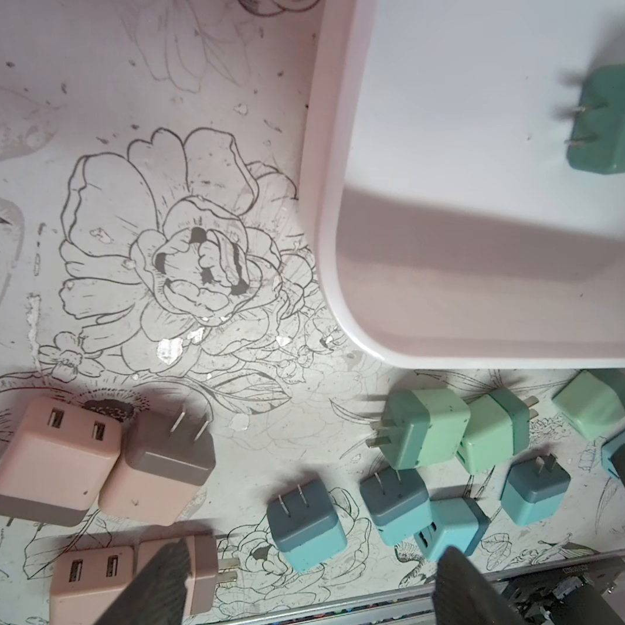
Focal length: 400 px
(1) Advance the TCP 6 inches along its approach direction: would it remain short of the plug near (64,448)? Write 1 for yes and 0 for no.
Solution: 0
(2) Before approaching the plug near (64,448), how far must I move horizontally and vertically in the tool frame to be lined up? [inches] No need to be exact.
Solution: It's 4 inches to the left and 1 inch down in the gripper's frame.
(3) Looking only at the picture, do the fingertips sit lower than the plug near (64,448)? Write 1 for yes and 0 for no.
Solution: 1.
